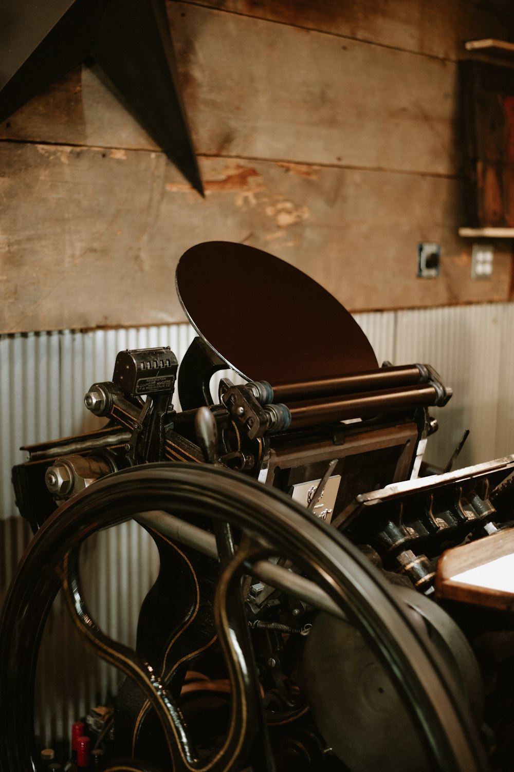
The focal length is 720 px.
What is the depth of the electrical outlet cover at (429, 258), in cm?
303.8
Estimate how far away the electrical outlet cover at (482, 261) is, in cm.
326.3
